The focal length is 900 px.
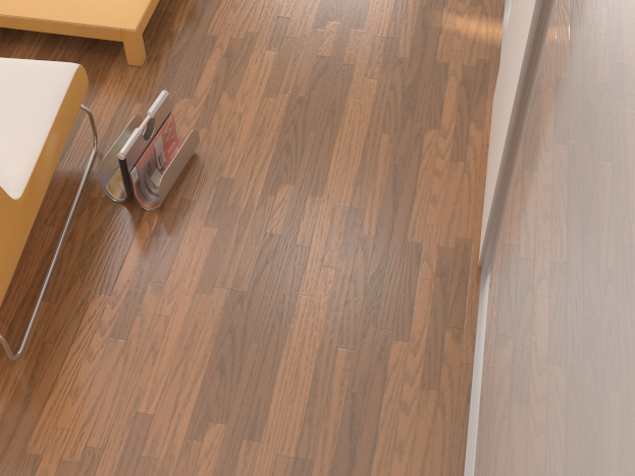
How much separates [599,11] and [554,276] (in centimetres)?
33

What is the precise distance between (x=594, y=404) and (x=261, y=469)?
1383 millimetres

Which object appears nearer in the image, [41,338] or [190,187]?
[41,338]

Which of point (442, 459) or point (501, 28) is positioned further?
point (501, 28)

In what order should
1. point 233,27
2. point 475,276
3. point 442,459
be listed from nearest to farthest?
point 442,459, point 475,276, point 233,27

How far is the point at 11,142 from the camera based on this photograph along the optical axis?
227 cm

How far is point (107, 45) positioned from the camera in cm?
309

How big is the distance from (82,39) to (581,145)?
7.81 feet

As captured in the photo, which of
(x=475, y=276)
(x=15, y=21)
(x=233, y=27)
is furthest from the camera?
(x=233, y=27)

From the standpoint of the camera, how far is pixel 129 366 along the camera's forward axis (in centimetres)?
226

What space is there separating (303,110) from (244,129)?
0.20 meters

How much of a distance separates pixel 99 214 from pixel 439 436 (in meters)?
1.15

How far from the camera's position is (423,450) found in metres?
2.12

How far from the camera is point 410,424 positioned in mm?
2157

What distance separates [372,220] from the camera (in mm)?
2573

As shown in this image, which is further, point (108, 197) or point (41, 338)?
point (108, 197)

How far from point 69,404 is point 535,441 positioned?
138 centimetres

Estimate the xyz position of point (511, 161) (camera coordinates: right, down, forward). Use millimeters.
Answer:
(450, -178, 2097)

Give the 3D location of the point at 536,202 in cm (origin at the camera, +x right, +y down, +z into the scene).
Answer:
(36, -6, 147)

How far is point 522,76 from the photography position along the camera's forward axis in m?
1.96

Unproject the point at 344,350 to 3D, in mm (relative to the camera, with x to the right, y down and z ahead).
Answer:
(67, 284, 2293)

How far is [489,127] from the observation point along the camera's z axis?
9.25ft

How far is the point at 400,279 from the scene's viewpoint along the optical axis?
2.44 meters
